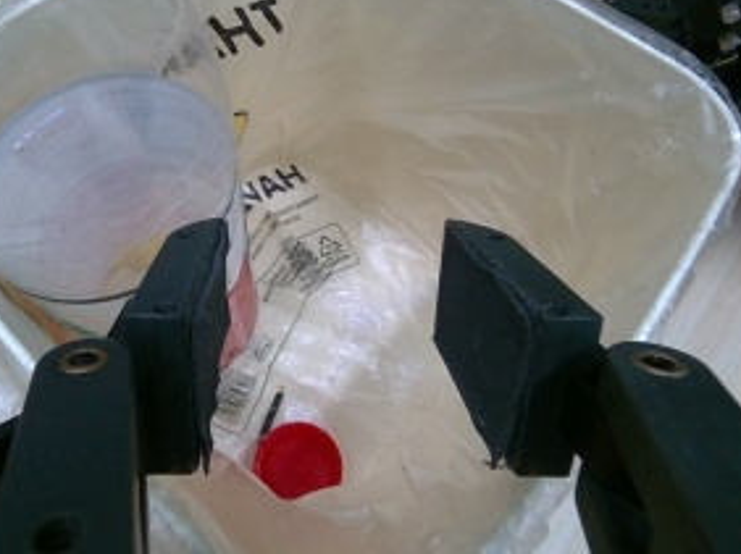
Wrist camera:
the red cap how wide
Measure in cm. Reply in plain English.
The width of the red cap is 3.1 centimetres.

Please determine how far apart the red cap at pixel x=300, y=463 and the bottle at pixel x=56, y=95 are. Measure in cm. Reply in plain English.
The direct distance between the red cap and the bottle works out to 17.3 centimetres.

How far does the red cap lie from the point of view of this shot? Measure in cm. Reply in plain English.
Looking through the camera, the red cap is about 21.7 centimetres away.

nearer the camera? the bottle or the bin
Reply in plain English.
Between the bin and the bottle, the nearer to the camera turns out to be the bottle.

